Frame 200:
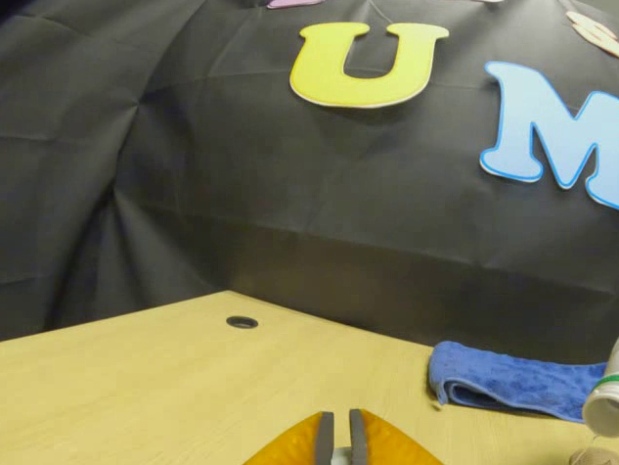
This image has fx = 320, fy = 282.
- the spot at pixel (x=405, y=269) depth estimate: 60.9 cm
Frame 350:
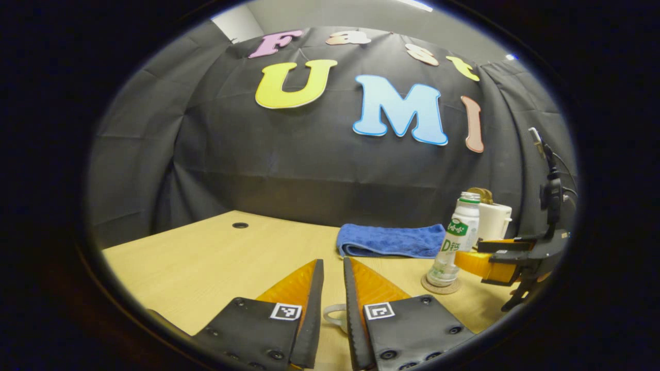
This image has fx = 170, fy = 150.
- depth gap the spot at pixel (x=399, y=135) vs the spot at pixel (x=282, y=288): 51.9 cm
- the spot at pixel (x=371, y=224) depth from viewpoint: 64.2 cm
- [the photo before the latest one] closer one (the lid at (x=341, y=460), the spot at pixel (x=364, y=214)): the lid at (x=341, y=460)
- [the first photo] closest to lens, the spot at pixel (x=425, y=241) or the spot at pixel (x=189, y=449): the spot at pixel (x=189, y=449)
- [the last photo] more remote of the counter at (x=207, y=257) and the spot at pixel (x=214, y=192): the spot at pixel (x=214, y=192)
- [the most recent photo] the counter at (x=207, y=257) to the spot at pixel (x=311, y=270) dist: 32.4 cm
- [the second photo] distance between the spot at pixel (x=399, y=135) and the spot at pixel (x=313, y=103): 39.5 cm
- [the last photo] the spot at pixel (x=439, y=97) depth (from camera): 56.9 cm
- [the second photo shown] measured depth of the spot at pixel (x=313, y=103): 63.3 cm
